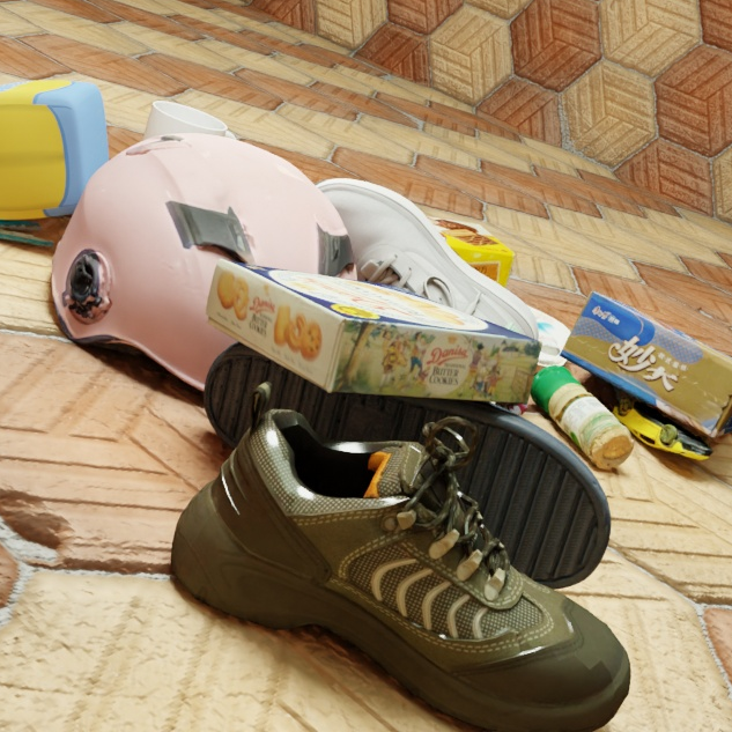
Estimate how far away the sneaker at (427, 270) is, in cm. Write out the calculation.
Opposite edges: (318, 184), (537, 341)
Real size across the view ≈ 23.0 cm
Size in pixels = √((537 - 318)² + (341 - 184)²) = 269 px
Focal length ≈ 1060 px
Distance from the camera = focal length · real size / size in pixels = 1060 · 23.0 / 269 = 90.6 cm
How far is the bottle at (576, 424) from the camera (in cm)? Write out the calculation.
Opposite edges: (538, 372), (624, 461)
Real size across the view ≈ 10.5 cm
Size in pixels = √((624 - 538)² + (461 - 372)²) = 124 px
Distance from the camera = focal length · real size / size in pixels = 1060 · 10.5 / 124 = 89.8 cm
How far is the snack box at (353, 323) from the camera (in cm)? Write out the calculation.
Opposite edges: (206, 311), (535, 370)
Real size across the view ≈ 19.7 cm
Size in pixels = √((535 - 206)² + (370 - 311)²) = 334 px
Distance from the camera = focal length · real size / size in pixels = 1060 · 19.7 / 334 = 62.5 cm
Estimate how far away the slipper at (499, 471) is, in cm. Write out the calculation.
Opposite edges: (213, 361), (610, 535)
Real size across the view ≈ 27.0 cm
Size in pixels = √((610 - 213)² + (535 - 361)²) = 433 px
Distance from the camera = focal length · real size / size in pixels = 1060 · 27.0 / 433 = 66.1 cm
